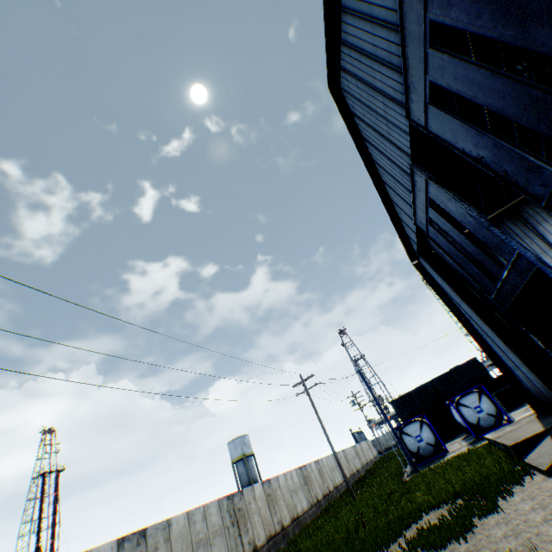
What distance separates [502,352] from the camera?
1605cm

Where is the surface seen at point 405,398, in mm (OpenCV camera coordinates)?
(17137, 16112, 36438)

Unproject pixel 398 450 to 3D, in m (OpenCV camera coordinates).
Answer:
(20.73, 29.47, 46.56)

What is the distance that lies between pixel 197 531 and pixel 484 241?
18.0m

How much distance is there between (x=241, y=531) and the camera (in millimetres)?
15195

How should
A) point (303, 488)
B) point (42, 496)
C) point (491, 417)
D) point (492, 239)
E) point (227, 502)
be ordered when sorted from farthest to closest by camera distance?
point (42, 496), point (303, 488), point (491, 417), point (227, 502), point (492, 239)

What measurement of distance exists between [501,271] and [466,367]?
31.0 meters

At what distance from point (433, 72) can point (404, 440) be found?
2578 cm

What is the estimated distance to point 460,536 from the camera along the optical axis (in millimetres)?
7738

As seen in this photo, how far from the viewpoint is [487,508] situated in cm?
840

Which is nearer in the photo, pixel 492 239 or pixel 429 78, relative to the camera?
pixel 429 78

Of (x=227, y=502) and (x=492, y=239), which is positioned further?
(x=227, y=502)

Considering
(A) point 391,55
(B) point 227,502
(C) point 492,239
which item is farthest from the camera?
(B) point 227,502

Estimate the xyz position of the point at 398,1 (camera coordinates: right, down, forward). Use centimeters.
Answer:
(324, -724, 728)

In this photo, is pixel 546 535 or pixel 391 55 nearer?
pixel 546 535

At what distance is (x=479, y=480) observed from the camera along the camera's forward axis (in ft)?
35.2

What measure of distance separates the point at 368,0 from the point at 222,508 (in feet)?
75.1

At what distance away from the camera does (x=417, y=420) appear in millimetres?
23484

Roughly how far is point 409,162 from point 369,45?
4.85 metres

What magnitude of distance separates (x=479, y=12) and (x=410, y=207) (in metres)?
10.4

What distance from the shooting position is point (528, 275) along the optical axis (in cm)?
927

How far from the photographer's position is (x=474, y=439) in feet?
70.2

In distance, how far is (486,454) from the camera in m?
13.8
